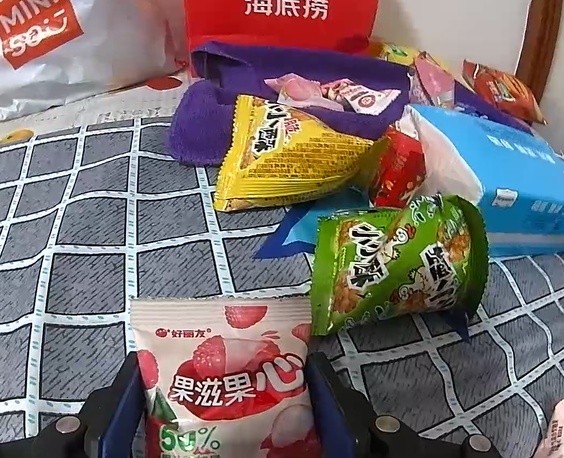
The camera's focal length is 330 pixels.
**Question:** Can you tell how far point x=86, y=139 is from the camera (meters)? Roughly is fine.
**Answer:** 0.21 m

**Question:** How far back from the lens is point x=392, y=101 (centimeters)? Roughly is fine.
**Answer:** 23 cm

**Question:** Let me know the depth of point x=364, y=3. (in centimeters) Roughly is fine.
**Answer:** 33 cm

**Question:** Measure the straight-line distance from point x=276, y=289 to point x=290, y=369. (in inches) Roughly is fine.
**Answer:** 2 in

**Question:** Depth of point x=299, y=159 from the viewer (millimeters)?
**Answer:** 153 mm

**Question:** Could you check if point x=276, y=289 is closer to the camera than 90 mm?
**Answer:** No

